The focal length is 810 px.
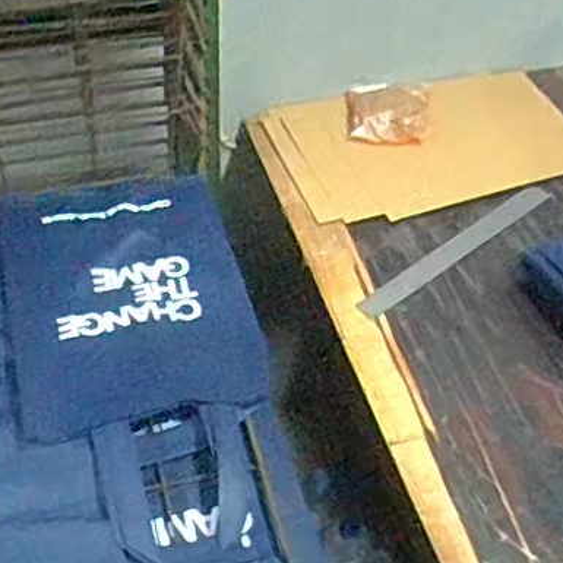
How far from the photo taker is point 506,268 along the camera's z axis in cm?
96.3

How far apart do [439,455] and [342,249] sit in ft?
0.944

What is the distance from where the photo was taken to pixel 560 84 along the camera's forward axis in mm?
1236

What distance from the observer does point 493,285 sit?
0.947 metres

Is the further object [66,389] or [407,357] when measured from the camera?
[407,357]

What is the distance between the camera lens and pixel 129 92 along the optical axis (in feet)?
2.909

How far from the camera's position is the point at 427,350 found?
88.8 cm

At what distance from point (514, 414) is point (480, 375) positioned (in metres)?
0.056

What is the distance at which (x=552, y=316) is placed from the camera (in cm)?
90.9

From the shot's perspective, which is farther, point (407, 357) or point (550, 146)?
point (550, 146)

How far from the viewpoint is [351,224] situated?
1.013 meters

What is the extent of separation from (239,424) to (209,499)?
0.074m

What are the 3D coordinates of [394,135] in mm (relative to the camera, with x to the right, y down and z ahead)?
(147, -191, 1093)

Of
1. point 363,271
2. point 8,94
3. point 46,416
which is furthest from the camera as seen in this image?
point 363,271

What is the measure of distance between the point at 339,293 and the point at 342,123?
29.6 cm

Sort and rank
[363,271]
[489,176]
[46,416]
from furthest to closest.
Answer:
[489,176] > [363,271] > [46,416]

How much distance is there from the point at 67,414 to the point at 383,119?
60.0cm

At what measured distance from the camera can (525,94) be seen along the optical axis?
1207mm

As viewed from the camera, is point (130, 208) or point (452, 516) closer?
point (452, 516)

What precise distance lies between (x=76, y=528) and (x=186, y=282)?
29.3 centimetres

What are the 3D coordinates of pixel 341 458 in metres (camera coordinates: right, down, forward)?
(0.099, 0.294, 1.340)

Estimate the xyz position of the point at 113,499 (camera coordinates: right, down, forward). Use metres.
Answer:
(-0.145, 0.188, 0.684)

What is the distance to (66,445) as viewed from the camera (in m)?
0.721
